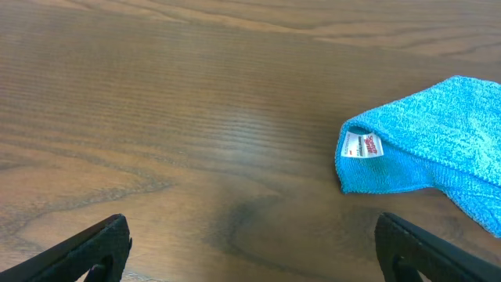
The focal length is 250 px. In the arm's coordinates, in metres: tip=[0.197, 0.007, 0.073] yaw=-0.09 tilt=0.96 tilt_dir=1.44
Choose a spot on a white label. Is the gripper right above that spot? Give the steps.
White label: pixel (362, 146)
Going straight down, the gripper lands at: (239, 257)
Error right in the picture ≈ 0.095 m
Error up in the picture ≈ 0.081 m
Picture right, in the arm's axes = (cos(yaw), sin(yaw)) = (cos(-0.09), sin(-0.09)) = (0.996, -0.090)
Picture up, in the arm's axes = (-sin(yaw), cos(yaw)) = (0.090, 0.996)
Move = error right × picture right + error up × picture up = 0.095 × (0.996, -0.090) + 0.081 × (0.090, 0.996) = (0.102, 0.072) m
Target = tip + move = (0.197, 0.007) + (0.102, 0.072) = (0.299, 0.079) m
Length of the move = √(0.102² + 0.072²) = 0.125 m
Lined up (within 0.02 m)? 0.125 ≥ 0.02, so no
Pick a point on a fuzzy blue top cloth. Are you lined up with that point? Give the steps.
Fuzzy blue top cloth: pixel (437, 128)
Going straight down, the gripper lands at: (239, 257)
Error right in the picture ≈ 0.152 m
Error up in the picture ≈ 0.092 m
Picture right, in the arm's axes = (cos(yaw), sin(yaw)) = (cos(-0.09), sin(-0.09)) = (0.996, -0.090)
Picture up, in the arm's axes = (-sin(yaw), cos(yaw)) = (0.090, 0.996)
Move = error right × picture right + error up × picture up = 0.152 × (0.996, -0.090) + 0.092 × (0.090, 0.996) = (0.160, 0.078) m
Target = tip + move = (0.197, 0.007) + (0.160, 0.078) = (0.357, 0.085) m
Length of the move = √(0.160² + 0.078²) = 0.178 m
Lined up (within 0.02 m)? 0.178 ≥ 0.02, so no
